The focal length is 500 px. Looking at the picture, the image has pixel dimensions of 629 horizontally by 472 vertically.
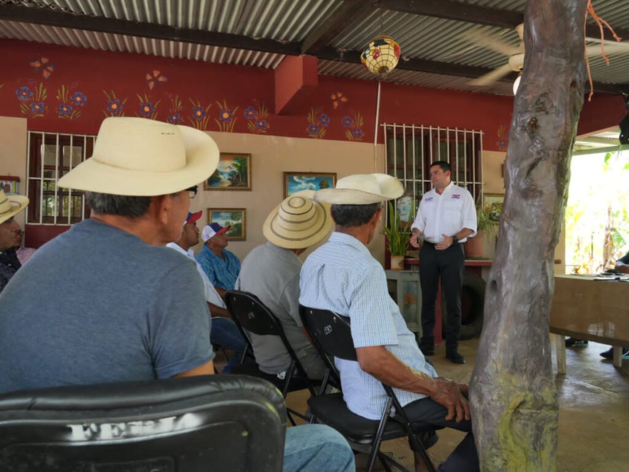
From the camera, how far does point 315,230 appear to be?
2.81 m

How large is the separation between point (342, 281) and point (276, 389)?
1010 mm

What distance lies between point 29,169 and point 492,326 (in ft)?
16.6

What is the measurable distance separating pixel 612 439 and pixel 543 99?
7.33 ft

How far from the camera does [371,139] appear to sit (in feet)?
21.0

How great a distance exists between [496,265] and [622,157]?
11.5m

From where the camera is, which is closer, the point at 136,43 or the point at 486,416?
the point at 486,416

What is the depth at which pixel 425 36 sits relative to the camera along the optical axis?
5.17 m

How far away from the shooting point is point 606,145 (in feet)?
28.1

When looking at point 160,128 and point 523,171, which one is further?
point 523,171

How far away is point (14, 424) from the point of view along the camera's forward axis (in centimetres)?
66

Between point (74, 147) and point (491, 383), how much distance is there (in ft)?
16.6

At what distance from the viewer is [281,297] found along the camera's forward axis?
242 centimetres

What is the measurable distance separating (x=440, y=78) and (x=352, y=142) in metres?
1.42

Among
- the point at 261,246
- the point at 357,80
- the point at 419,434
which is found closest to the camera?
the point at 419,434

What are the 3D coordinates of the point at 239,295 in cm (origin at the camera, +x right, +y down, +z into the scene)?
(-34, 27, 225)

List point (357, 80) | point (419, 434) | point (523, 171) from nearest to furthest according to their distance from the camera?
point (523, 171), point (419, 434), point (357, 80)

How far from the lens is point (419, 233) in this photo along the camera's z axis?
204 inches

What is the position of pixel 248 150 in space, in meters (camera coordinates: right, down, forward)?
(-0.78, -1.01, 5.84)

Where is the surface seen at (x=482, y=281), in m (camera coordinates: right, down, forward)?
(2.02, 0.54, 5.97)

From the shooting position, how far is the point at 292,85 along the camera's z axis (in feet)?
17.8

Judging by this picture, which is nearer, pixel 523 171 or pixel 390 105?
pixel 523 171

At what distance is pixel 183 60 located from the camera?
562 cm
